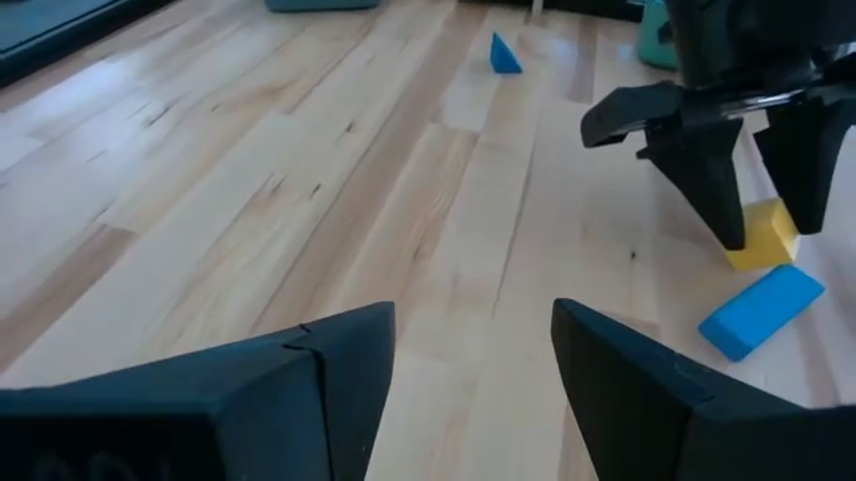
For horizontal alignment with the stationary gripper, must the yellow block at pixel (x=771, y=229) be moved to the left? Yes.
Which horizontal direction, as seen in the wrist camera image, should the small blue block at pixel (x=773, y=299) be moved so it's aligned with the gripper? Left.
